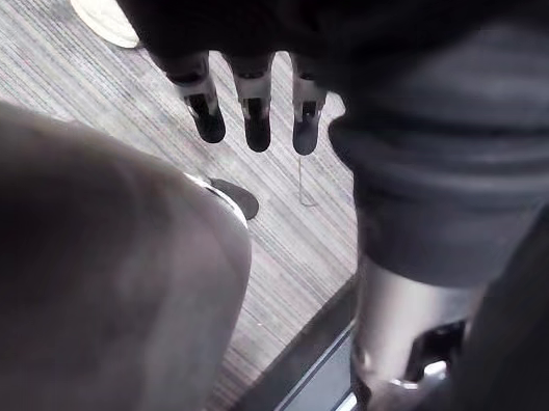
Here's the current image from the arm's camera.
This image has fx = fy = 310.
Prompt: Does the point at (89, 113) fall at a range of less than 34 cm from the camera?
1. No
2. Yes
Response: 1.

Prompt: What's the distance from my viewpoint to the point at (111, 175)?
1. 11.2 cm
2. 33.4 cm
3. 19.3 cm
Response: 1.

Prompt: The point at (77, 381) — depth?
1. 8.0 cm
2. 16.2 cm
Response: 1.

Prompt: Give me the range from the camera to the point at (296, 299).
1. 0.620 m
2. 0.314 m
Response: 1.

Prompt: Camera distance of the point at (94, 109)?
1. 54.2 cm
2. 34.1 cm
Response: 1.

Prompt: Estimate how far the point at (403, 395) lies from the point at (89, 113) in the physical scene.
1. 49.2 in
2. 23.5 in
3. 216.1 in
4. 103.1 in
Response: 2.

